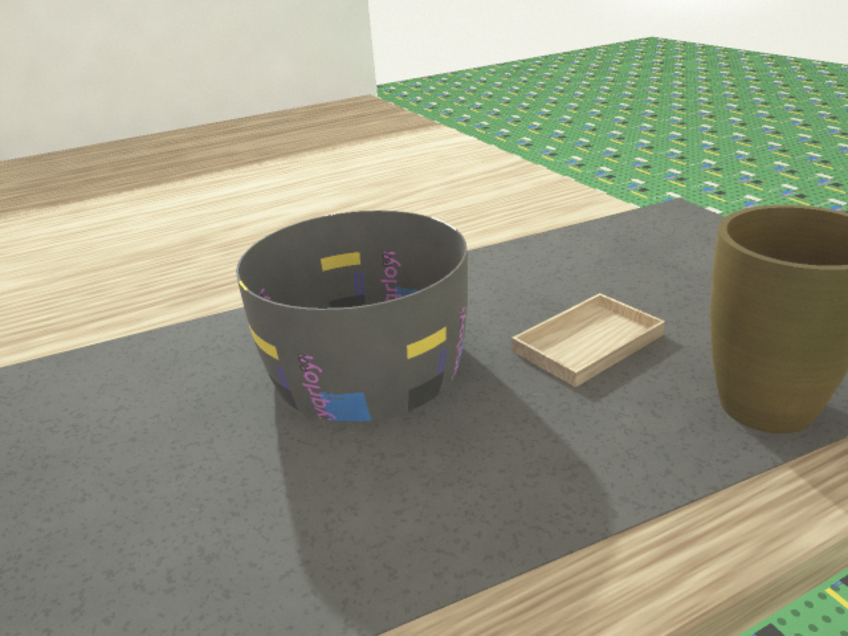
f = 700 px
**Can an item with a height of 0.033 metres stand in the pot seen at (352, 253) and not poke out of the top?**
Yes

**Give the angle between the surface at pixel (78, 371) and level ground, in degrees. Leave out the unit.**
0

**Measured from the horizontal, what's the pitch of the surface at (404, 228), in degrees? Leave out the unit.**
89

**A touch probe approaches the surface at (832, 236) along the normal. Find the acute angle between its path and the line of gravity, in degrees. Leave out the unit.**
89

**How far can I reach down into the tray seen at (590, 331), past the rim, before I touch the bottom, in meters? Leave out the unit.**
0.008

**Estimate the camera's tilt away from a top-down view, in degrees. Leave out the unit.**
60

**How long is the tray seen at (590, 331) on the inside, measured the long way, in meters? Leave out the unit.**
0.076

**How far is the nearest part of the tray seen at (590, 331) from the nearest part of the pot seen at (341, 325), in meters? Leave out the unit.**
0.030

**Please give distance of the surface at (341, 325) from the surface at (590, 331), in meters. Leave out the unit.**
0.175

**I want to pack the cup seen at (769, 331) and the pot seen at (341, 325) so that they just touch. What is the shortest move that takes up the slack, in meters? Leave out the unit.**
0.124

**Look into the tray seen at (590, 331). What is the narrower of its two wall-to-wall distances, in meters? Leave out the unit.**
0.047

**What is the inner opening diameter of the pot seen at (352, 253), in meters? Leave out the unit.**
0.125

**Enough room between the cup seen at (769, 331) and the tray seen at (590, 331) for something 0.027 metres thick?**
Yes

